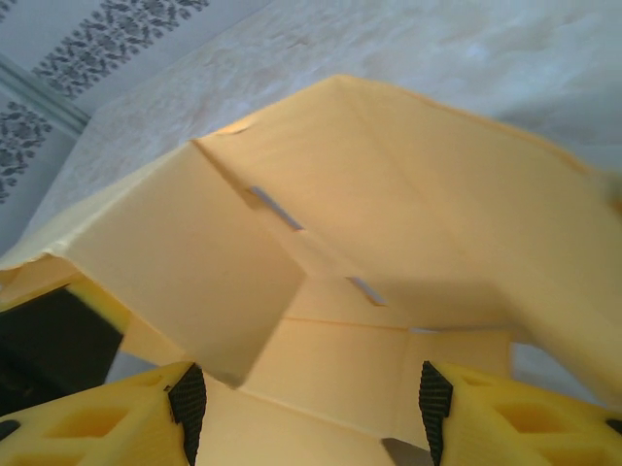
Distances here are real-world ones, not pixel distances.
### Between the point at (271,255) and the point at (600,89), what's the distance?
approximately 16.1 centimetres

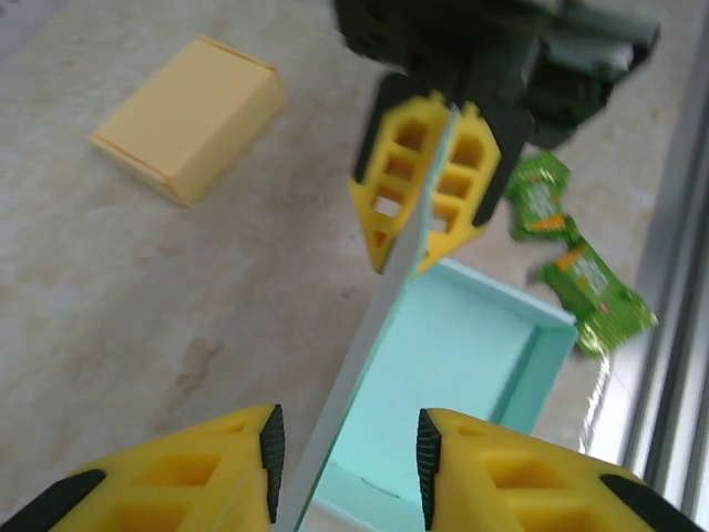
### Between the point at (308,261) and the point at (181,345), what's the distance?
approximately 12.1 centimetres

